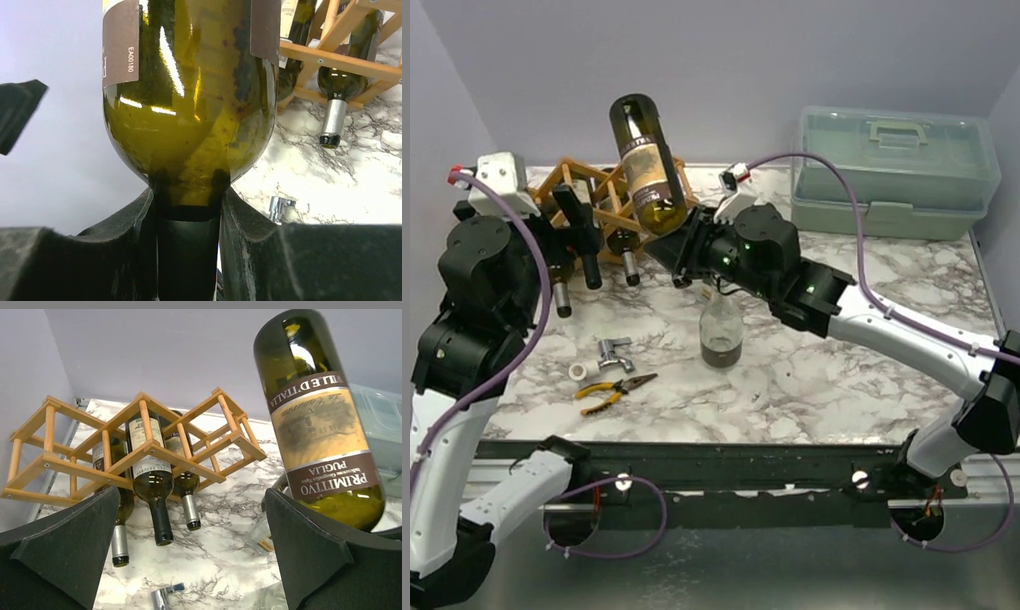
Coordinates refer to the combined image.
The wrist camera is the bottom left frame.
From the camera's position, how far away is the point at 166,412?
498 millimetres

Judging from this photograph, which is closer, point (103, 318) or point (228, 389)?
point (103, 318)

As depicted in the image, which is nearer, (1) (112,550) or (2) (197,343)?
(1) (112,550)

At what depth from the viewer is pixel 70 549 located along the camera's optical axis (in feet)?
0.309

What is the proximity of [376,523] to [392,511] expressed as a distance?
2.081 ft

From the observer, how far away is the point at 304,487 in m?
0.207

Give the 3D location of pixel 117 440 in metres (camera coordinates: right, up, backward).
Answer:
(-0.183, 0.048, -0.528)

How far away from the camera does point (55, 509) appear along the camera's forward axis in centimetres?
54.2

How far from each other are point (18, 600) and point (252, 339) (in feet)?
2.141

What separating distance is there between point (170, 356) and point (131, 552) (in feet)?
1.603

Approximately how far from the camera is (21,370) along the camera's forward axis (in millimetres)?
485

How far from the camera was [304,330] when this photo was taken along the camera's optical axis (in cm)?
21.9

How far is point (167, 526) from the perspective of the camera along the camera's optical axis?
0.398 m

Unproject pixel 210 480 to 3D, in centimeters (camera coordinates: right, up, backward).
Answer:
(1.6, -3.8, -53.5)

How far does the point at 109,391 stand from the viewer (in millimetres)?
737

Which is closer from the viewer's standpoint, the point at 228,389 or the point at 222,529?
the point at 222,529
